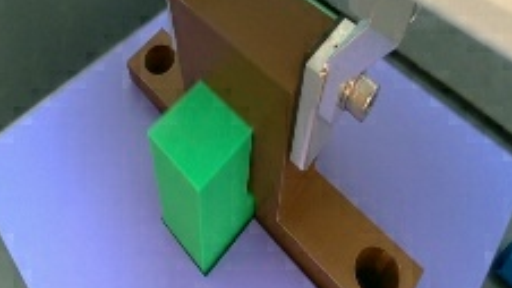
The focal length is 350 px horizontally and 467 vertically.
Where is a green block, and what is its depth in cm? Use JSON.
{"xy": [202, 150], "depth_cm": 13.7}
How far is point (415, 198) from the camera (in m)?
0.190
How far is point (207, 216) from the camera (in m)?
0.144
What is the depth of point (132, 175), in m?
0.192
